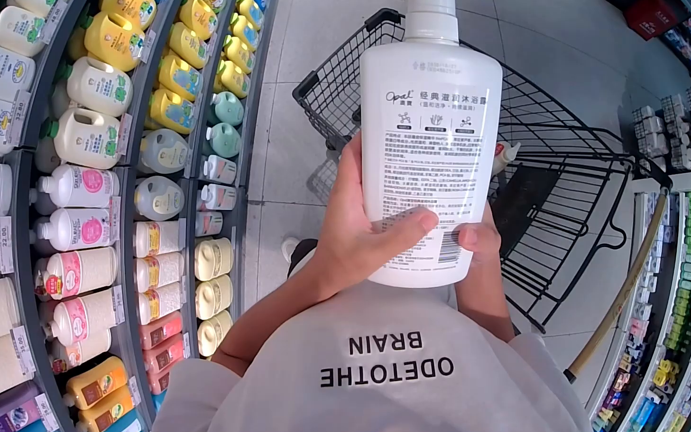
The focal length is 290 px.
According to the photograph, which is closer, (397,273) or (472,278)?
(397,273)

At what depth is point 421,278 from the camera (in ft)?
0.766

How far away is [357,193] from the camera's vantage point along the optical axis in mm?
213

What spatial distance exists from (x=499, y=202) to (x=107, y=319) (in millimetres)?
1071

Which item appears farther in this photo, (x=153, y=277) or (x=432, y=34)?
(x=153, y=277)

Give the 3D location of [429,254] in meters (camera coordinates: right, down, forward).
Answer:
(0.066, 0.030, 0.221)

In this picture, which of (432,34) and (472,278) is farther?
(472,278)

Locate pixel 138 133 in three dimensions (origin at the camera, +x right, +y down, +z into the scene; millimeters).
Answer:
(-522, -214, 579)

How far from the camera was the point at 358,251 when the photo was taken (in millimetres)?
205

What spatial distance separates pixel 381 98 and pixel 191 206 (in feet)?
2.986

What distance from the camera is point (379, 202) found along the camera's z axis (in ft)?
0.682

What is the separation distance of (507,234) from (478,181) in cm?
51.6

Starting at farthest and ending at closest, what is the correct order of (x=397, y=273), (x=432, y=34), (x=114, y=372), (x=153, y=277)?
(x=153, y=277), (x=114, y=372), (x=397, y=273), (x=432, y=34)

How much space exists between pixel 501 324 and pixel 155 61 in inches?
37.29

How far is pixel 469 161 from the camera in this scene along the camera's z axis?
0.600 ft

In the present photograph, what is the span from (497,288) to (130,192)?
2.551ft

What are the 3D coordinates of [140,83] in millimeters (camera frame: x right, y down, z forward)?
(-532, -353, 564)

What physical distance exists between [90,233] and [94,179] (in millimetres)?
124

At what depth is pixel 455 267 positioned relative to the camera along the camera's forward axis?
23.1 centimetres

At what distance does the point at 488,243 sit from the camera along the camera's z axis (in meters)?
0.216

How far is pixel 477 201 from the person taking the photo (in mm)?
202

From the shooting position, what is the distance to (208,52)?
86.2cm

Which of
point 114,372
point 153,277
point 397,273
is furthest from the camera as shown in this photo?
point 153,277
